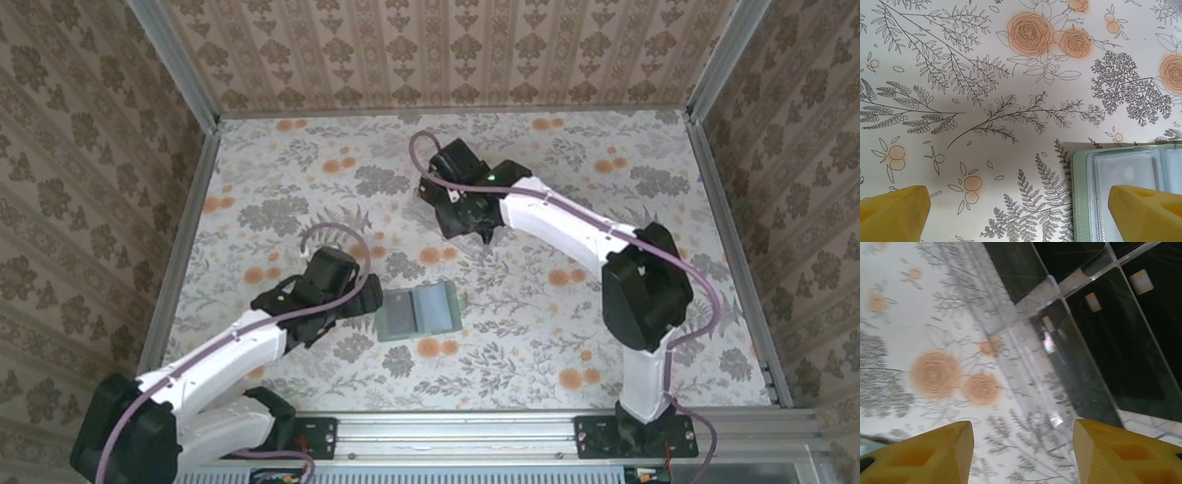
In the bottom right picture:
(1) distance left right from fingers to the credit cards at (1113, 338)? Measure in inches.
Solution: 2.1 to the right
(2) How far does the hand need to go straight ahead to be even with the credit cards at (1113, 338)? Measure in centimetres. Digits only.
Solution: 5.4
